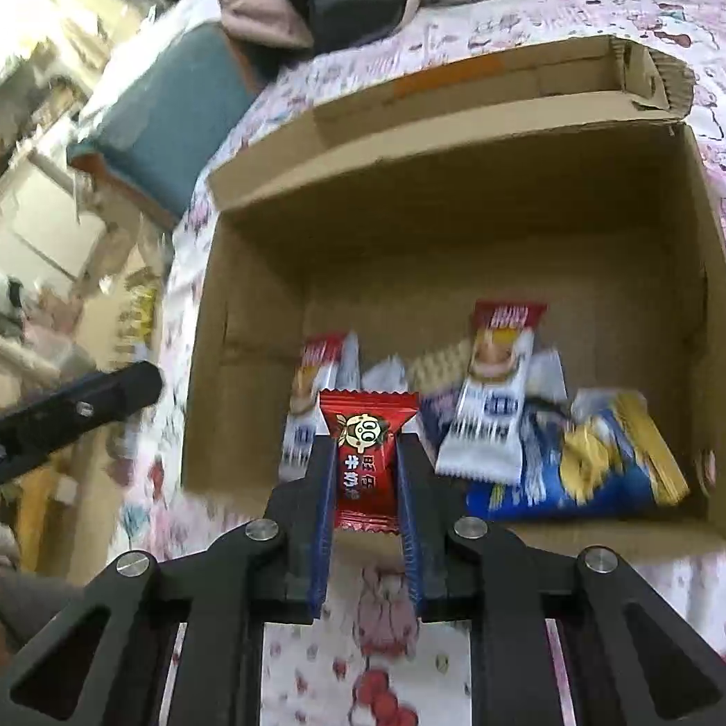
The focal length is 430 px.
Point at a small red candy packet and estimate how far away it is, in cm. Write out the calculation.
Location: (365, 424)
Edges: (364, 529), (368, 392)
Size in the image = √((368 - 364)² + (529 - 392)²) = 137 px
True size ≈ 4.0 cm
Depth = focal length · true size / size in the image = 430 · 4.0 / 137 = 12.6 cm
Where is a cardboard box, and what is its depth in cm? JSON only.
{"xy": [546, 170], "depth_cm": 19.2}
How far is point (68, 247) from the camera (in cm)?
210.8
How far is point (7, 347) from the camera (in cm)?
111.2
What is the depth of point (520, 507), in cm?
18.2
